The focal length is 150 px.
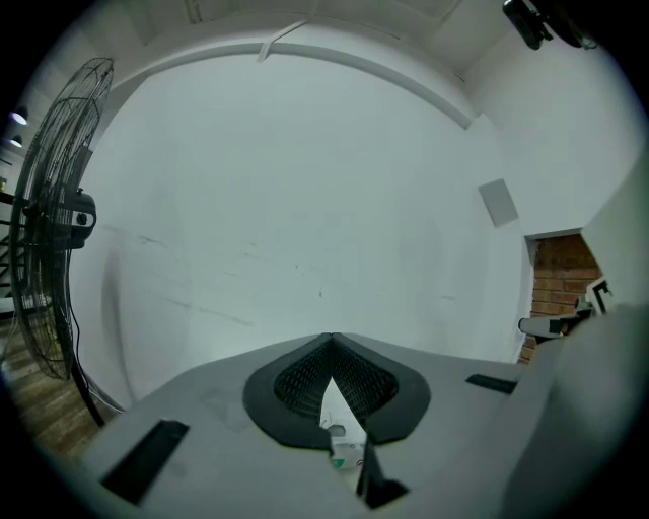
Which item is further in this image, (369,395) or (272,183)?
(272,183)

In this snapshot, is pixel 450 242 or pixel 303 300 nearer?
pixel 303 300

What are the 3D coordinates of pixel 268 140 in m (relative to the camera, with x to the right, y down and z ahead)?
(-0.173, -0.354, 0.371)

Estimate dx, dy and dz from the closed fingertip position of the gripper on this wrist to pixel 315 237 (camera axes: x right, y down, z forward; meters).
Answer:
(-0.035, -0.109, 0.276)

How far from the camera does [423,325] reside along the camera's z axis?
43.3 centimetres

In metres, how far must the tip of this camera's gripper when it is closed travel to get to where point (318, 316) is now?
0.285

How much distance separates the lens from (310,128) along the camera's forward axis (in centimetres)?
39.6

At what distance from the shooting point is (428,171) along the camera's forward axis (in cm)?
47.2

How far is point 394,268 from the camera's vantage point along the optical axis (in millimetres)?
423

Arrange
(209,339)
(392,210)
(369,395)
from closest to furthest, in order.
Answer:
(369,395) < (209,339) < (392,210)

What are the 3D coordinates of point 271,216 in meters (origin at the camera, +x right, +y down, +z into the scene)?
(-0.140, -0.109, 0.367)

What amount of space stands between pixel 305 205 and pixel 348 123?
1.159 ft

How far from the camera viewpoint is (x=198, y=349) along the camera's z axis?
31.1 centimetres

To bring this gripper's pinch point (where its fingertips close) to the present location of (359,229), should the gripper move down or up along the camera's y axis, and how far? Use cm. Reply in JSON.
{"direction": "up", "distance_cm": 13.5}

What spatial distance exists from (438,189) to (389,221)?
11.36 inches

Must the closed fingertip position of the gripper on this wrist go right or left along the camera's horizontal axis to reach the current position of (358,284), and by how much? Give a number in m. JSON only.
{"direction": "right", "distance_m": 0.077}

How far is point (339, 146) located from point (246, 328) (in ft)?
1.910

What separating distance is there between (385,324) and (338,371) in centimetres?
37.3

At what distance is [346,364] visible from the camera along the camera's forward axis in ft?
0.279

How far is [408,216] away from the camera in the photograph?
1.444 feet

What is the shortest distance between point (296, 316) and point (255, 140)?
518mm

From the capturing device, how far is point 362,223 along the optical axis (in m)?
0.411

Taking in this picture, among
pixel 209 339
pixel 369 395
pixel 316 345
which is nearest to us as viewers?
pixel 369 395

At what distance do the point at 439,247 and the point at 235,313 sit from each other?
65.4cm

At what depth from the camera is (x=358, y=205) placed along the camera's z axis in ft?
1.348

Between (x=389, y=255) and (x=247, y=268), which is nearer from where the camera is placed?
(x=247, y=268)

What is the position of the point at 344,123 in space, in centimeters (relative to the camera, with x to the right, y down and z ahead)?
(6.0, -46.5, 41.7)
